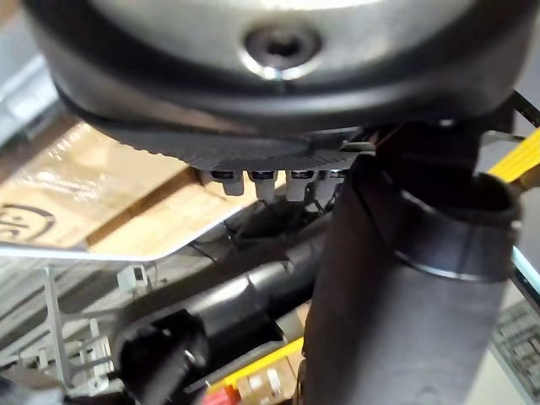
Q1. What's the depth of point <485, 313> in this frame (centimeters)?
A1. 4 cm

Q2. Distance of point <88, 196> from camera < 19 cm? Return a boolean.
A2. False

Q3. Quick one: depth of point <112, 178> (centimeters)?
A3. 33 cm

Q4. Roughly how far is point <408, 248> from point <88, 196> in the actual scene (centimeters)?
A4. 40 cm

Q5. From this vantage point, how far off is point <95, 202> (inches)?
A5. 14 in

